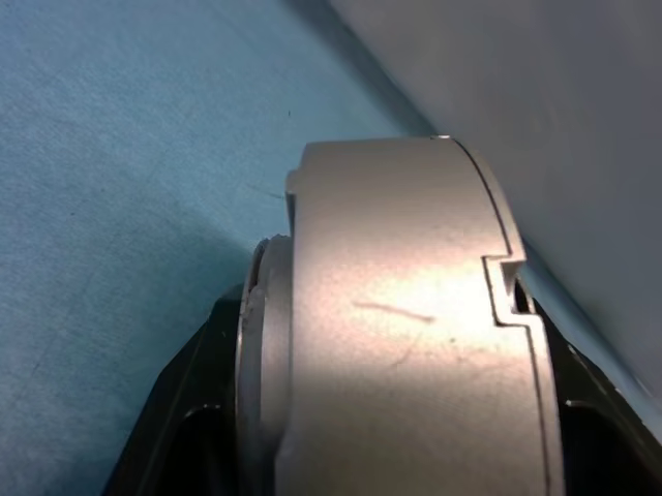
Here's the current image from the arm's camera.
[request] How much distance separates the camera from the spot at pixel 321,288, in centimetres? Round it. Just the number.
[reply] 6
[request] How much distance separates the camera from the lid located at 261,341, in centimetres? Round it. Just the number.
[reply] 6
[request] How much distance separates the camera from the spot at pixel 416,376, in centimetres? Round it. Just the number.
[reply] 6
[request] How much distance separates the camera from the spot at pixel 447,404, in centimetres? Round it. Just the number.
[reply] 6
[request] How much distance separates the camera from the spot at pixel 239,414, in centimetres? Round it. Just the number.
[reply] 6
[request] How much distance separates the camera from the spot at pixel 242,163, in centimetres? Round it. Just the number.
[reply] 16
[request] How distant is the spot at pixel 447,404 from the lid located at 261,341, in centimetres? Round it. Just the number.
[reply] 3
[request] Would you say the spot at pixel 505,291 or the spot at pixel 3,164 is farther from the camera?
[reply] spot at pixel 3,164
